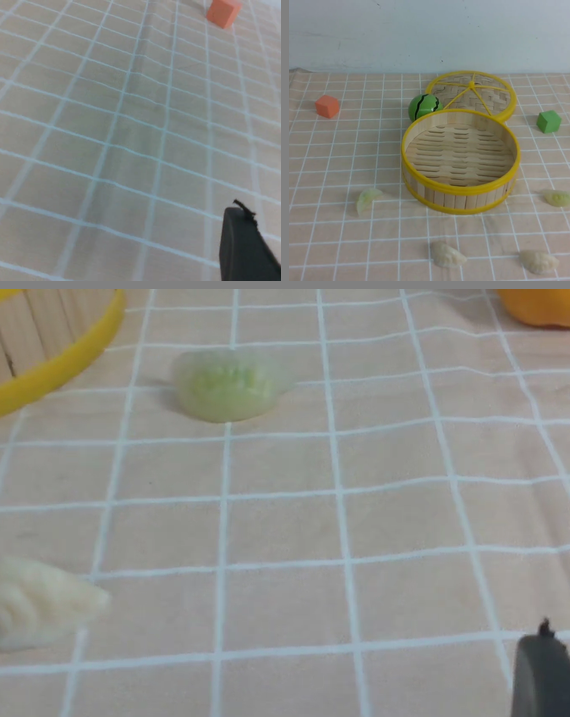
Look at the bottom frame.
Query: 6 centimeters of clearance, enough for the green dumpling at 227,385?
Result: yes
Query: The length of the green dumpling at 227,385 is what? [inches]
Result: 2.3 inches
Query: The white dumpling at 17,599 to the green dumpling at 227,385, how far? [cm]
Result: 14.0 centimeters
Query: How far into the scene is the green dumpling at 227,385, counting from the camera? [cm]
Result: 35.4 centimeters
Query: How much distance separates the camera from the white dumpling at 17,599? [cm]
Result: 26.5 centimeters
